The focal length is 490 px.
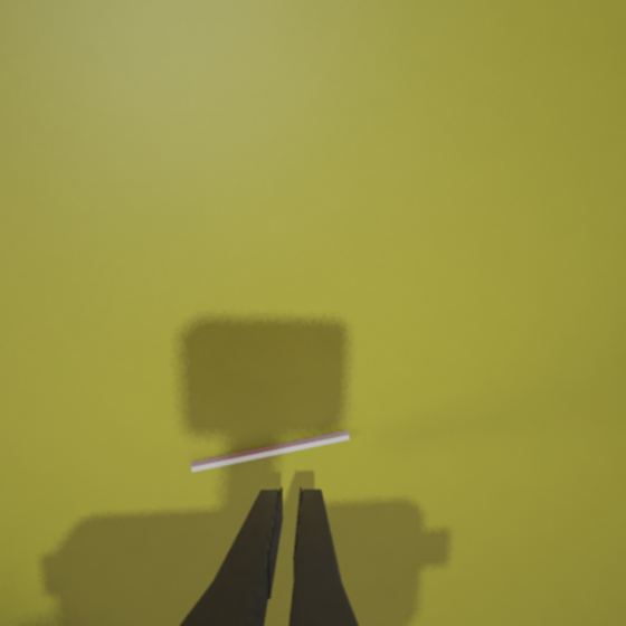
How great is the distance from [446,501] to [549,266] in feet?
0.361

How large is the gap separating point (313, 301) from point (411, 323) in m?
0.040

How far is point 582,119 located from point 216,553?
8.64 inches

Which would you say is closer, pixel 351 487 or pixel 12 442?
pixel 12 442

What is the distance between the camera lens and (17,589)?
18.9cm

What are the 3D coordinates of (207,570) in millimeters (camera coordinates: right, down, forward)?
(-44, 106, 204)

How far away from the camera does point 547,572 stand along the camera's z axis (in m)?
0.245

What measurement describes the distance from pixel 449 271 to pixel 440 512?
110 millimetres

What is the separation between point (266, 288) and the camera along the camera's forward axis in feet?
0.572

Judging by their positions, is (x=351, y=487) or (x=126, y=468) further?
(x=351, y=487)

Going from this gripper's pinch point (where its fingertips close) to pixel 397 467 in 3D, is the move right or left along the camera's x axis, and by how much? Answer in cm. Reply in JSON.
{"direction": "right", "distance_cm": 4.3}

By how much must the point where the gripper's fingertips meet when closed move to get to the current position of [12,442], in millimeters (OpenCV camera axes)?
(-98, -17, 11)

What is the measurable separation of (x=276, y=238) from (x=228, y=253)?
1.7 centimetres

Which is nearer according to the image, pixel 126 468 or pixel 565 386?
pixel 126 468

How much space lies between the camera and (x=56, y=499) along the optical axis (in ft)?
0.595

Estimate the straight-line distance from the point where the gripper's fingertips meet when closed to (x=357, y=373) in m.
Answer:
0.055

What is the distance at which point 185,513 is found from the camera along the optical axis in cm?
19.4

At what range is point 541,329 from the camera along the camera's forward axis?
0.202 metres

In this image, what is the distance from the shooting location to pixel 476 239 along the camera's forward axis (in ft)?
0.607

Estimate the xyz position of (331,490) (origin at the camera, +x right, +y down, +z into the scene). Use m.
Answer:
(0.008, 0.073, 0.205)

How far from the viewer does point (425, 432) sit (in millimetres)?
206

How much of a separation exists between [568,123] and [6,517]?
0.818 feet

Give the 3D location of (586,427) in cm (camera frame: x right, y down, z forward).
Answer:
(12.3, 5.2, 22.2)

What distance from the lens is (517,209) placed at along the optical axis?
0.606 ft
